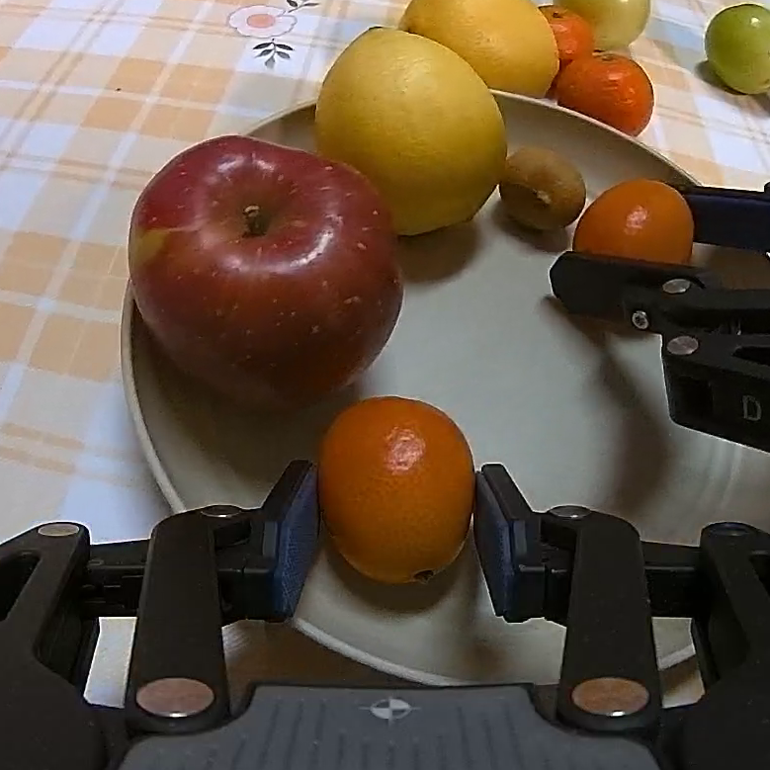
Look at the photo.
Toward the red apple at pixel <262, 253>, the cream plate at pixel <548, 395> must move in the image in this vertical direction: up.
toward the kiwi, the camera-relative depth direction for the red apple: farther
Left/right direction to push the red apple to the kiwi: right.
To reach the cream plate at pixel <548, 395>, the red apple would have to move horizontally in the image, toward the right.
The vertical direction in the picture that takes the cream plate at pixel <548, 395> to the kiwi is up.
